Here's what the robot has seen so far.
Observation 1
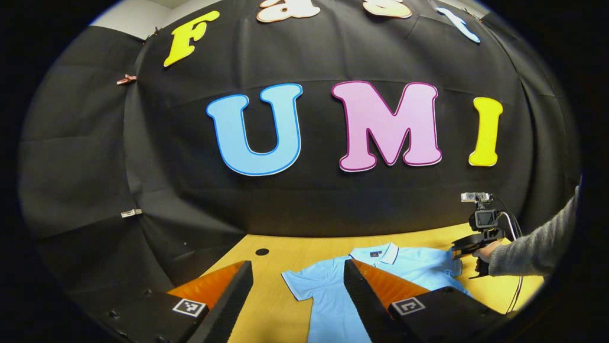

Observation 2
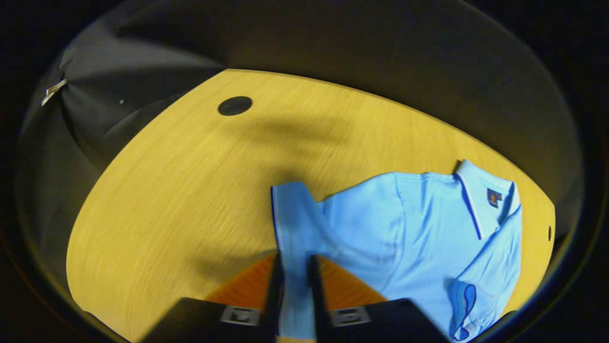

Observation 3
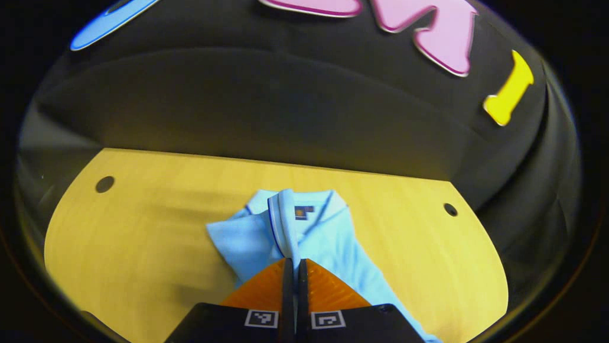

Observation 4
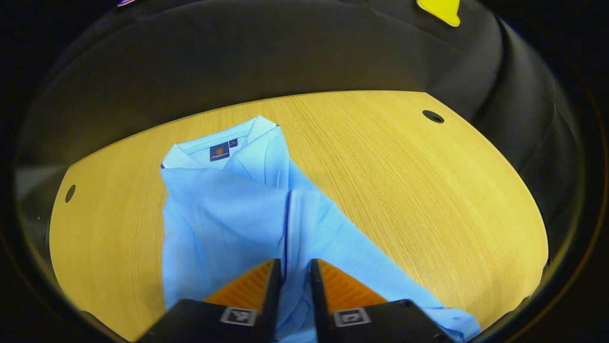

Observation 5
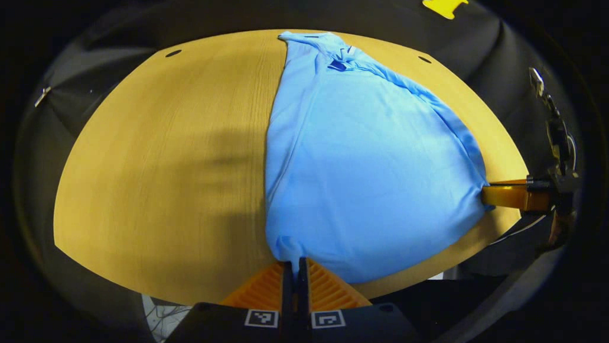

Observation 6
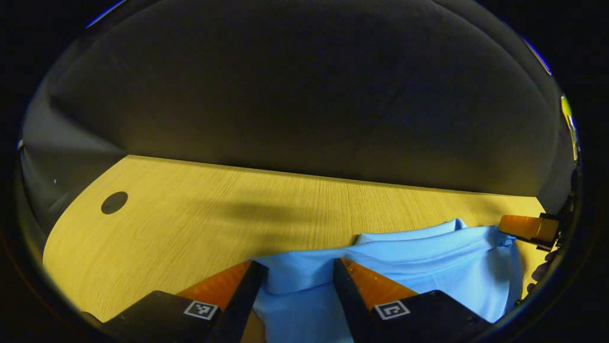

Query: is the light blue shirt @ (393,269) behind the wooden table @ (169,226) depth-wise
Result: No.
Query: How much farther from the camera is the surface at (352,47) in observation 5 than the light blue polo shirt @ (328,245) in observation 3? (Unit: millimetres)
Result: 98 mm.
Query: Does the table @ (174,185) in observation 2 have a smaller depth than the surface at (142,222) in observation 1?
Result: Yes.
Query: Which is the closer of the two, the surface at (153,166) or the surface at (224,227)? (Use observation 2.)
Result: The surface at (224,227).
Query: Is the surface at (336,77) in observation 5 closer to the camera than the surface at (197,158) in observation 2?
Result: No.
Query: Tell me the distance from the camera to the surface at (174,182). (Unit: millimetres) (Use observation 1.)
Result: 660 mm.
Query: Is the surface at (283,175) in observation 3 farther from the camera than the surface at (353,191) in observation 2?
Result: Yes.
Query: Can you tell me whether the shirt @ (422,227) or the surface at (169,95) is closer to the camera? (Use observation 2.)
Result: The shirt @ (422,227).
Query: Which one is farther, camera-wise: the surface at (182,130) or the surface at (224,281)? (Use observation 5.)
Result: The surface at (182,130).
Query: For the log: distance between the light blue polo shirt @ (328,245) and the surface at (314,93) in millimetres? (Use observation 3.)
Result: 248 mm.
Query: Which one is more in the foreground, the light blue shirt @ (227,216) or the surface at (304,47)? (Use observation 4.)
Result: The light blue shirt @ (227,216).
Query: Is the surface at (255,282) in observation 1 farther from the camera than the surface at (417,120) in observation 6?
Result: Yes.
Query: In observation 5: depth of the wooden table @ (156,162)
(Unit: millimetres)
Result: 176 mm.
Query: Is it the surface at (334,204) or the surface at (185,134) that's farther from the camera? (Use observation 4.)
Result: The surface at (185,134).
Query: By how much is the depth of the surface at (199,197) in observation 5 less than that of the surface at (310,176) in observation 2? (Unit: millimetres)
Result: 32 mm.
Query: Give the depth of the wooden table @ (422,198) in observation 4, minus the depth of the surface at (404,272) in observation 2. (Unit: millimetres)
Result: 54 mm.
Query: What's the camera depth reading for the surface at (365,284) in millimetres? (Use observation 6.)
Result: 89 mm.
